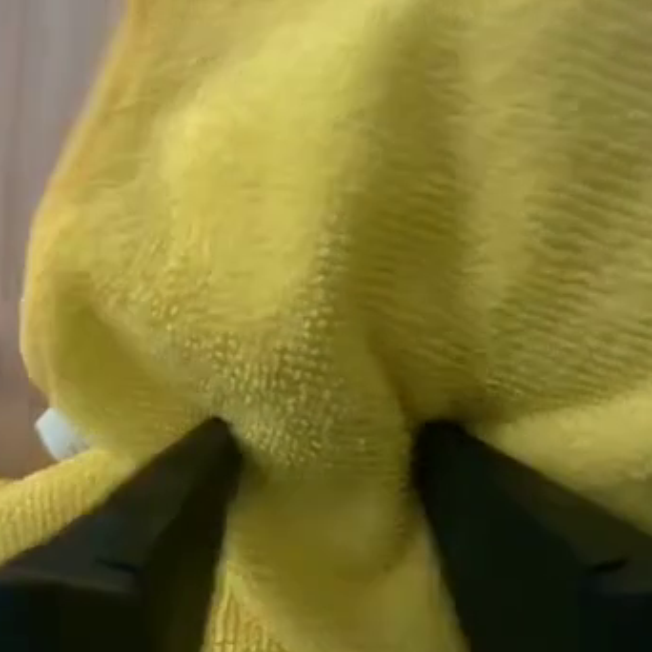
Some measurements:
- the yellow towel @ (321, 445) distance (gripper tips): 14mm.
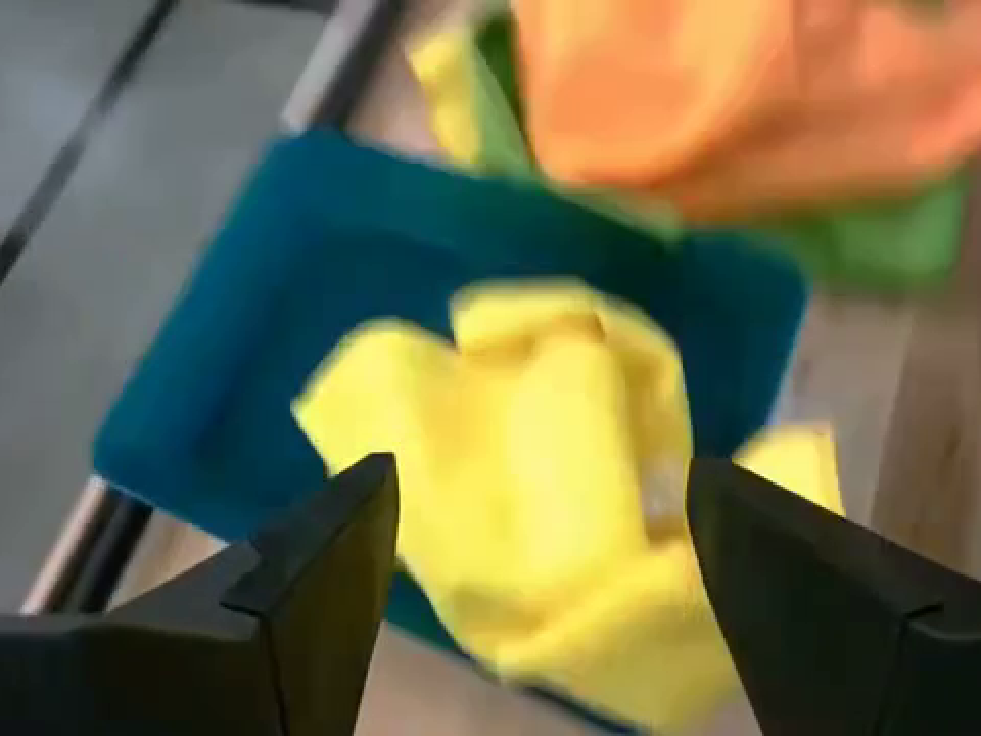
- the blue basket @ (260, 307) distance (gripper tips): 276mm.
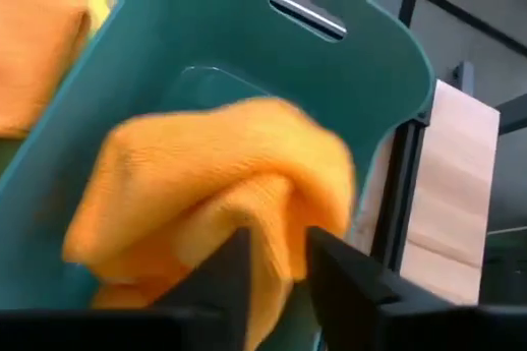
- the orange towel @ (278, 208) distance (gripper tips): 17mm.
